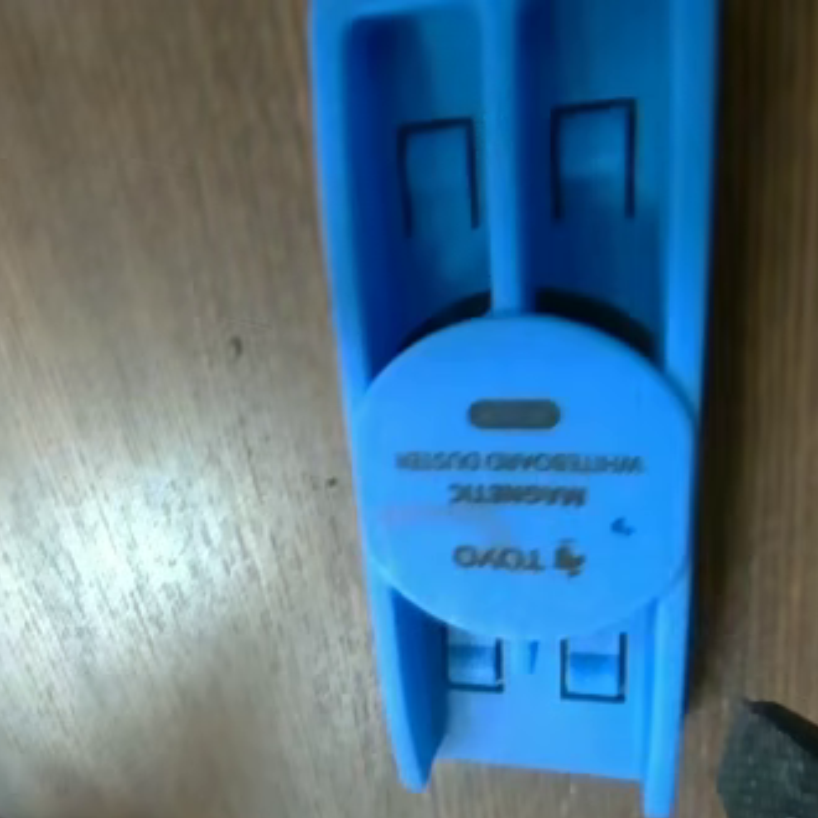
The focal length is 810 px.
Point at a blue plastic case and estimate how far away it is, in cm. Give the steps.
Position in the image: (514, 112)
Edge pixels: (348, 410), (697, 410)
Apparent span = 697 − 348 = 349 px
Actual span ≈ 5.0 cm
Depth = focal length × actual span / apparent span = 810 × 5.0 / 349 = 11.6 cm
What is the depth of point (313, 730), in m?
0.19
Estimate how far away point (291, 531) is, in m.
0.17
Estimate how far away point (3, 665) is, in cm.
20.7
